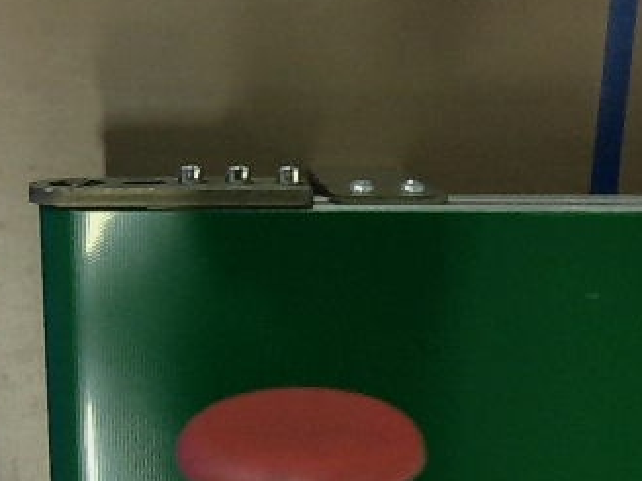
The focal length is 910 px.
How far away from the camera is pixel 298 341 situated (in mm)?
269

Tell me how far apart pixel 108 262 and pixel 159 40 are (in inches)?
3.75

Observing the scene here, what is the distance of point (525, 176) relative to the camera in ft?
1.107

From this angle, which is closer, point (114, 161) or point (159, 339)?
point (159, 339)

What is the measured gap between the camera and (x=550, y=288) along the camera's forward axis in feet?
0.897

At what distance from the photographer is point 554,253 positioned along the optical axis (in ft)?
0.890

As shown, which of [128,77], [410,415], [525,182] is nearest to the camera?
[410,415]

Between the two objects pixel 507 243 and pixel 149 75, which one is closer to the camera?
pixel 507 243

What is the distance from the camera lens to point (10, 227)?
0.322 metres

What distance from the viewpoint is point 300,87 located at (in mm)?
323

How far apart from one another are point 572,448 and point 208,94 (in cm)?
16.7

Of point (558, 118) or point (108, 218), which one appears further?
point (558, 118)

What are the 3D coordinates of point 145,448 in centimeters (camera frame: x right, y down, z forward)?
(-5.3, 6.3, 27.1)

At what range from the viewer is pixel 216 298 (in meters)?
0.264

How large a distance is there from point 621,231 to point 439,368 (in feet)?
0.215

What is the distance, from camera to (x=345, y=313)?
0.268 m

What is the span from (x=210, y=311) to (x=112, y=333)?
0.030 metres

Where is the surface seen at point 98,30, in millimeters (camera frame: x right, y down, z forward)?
(-77, -74, 311)

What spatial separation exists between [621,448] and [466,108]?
0.125 meters

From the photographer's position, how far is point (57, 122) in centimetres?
31.6

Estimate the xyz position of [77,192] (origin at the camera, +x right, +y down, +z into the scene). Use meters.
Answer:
(-0.069, -0.014, 0.253)

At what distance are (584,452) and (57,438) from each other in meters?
0.160

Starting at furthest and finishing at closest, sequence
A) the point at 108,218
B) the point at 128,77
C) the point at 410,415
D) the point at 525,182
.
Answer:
the point at 525,182
the point at 128,77
the point at 410,415
the point at 108,218
